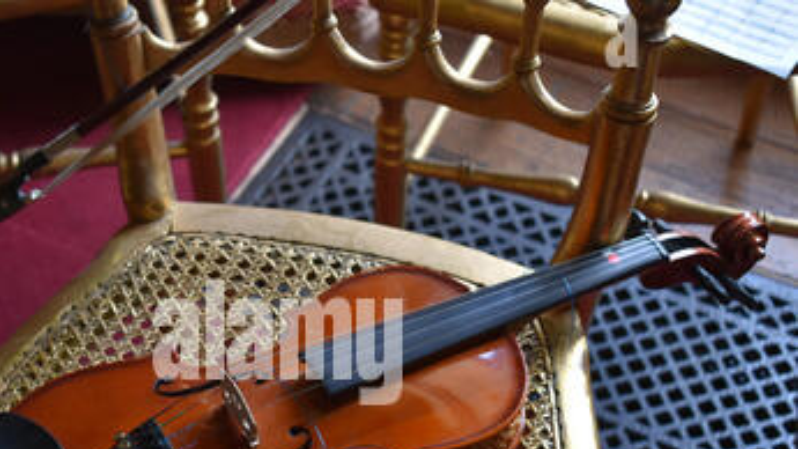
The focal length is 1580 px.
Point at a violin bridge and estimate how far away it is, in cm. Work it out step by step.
Location: (239, 410)
Edge pixels: (225, 371), (253, 445)
Size in pixels = sqrt((253 - 225)**2 + (445 - 371)**2) = 79 px
Actual size ~ 4.4 cm
Distance from the camera = focal length * actual size / size in pixels = 1580 * 4.4 / 79 = 88.0 cm
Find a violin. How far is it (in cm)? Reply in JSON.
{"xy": [283, 445], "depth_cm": 89.6}
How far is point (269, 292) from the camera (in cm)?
103.2
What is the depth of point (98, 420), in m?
0.916
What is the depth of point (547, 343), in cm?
99.1
